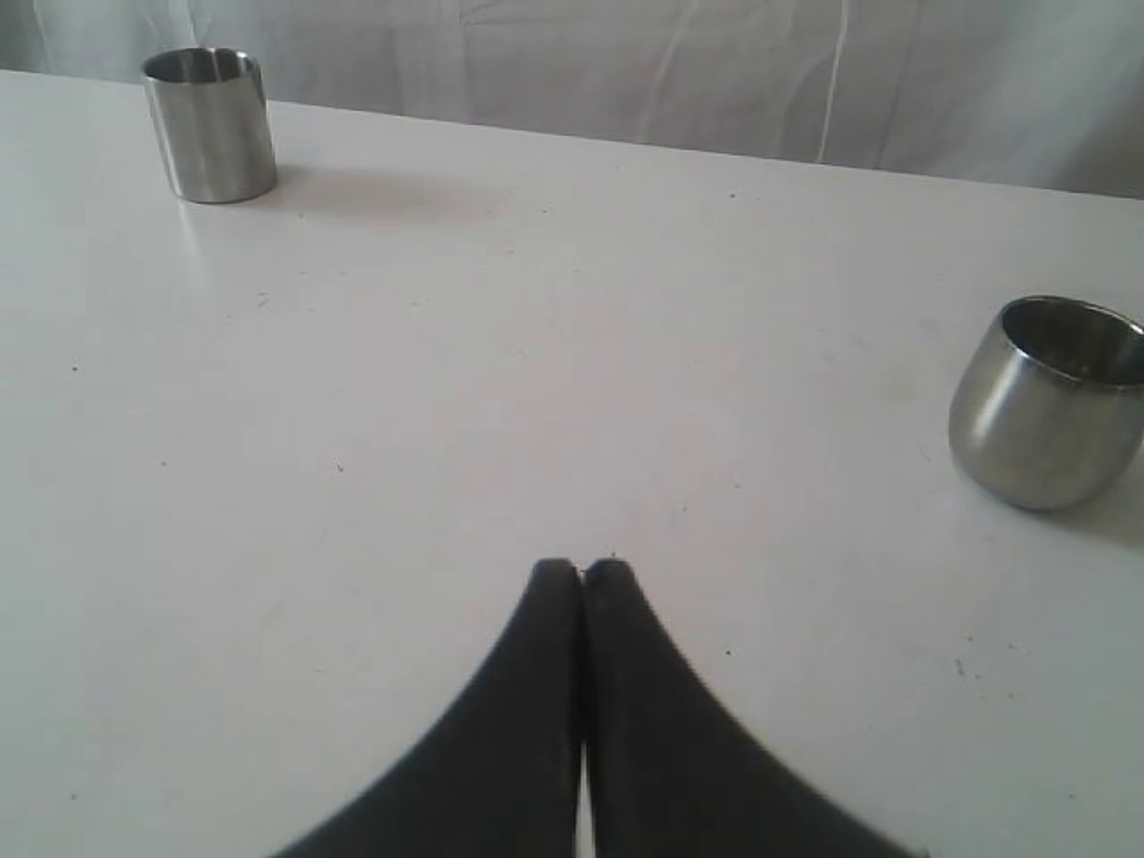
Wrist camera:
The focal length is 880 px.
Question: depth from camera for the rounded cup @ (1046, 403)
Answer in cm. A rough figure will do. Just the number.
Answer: 36

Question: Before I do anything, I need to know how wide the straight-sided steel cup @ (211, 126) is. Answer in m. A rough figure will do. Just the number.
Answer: 0.07

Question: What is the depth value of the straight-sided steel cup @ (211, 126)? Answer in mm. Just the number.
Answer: 567

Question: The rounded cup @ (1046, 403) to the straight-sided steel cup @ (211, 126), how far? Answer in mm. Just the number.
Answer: 501

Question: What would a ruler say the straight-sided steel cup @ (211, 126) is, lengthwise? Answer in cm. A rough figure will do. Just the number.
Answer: 11

